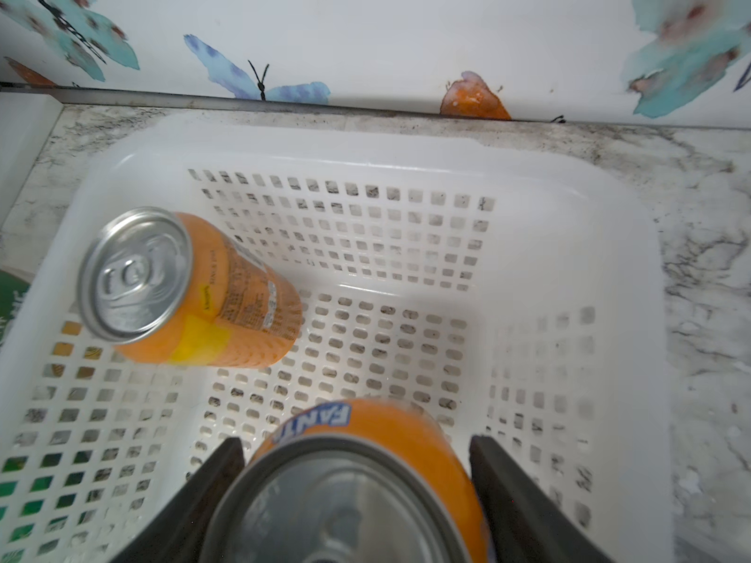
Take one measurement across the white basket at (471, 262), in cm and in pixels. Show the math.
Physical size ~ 26.2 cm
Opposite edges: (7, 342), (662, 342)
Size in pixels = 662 - 7 = 655 px
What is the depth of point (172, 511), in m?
0.069
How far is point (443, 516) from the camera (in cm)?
6.1
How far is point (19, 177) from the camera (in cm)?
33.7
